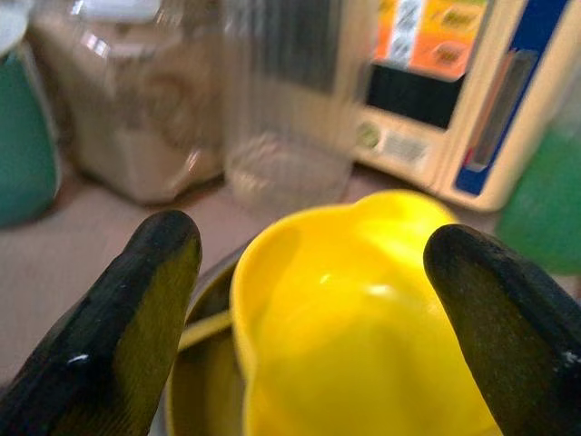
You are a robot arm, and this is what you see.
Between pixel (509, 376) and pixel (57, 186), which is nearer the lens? Should be pixel (509, 376).
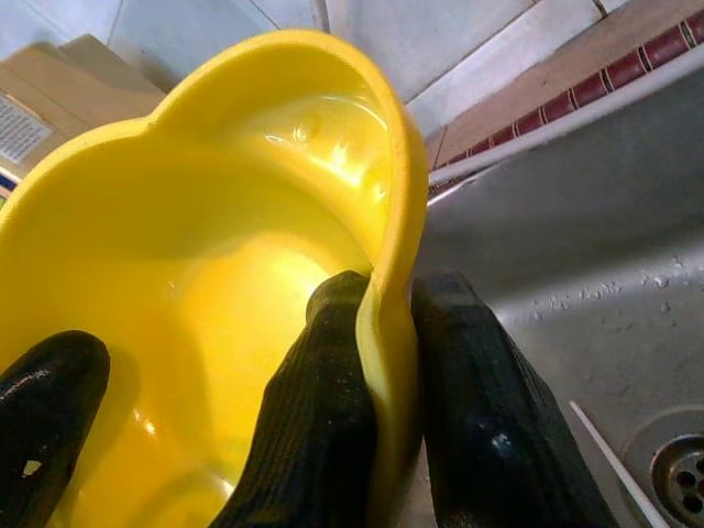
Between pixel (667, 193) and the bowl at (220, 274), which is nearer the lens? Should be the bowl at (220, 274).
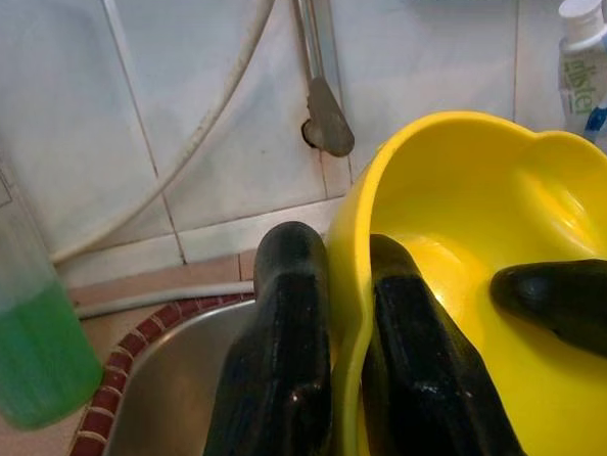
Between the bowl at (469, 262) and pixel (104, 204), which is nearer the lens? Should be the bowl at (469, 262).
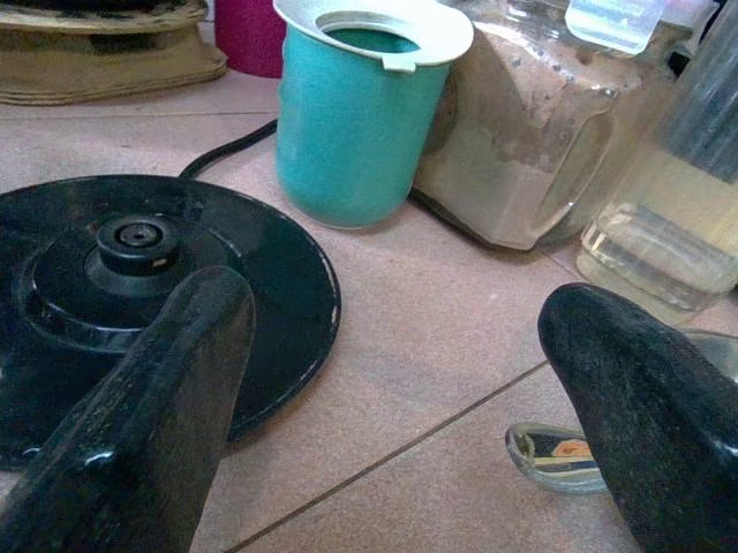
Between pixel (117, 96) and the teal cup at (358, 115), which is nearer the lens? Should be the teal cup at (358, 115).
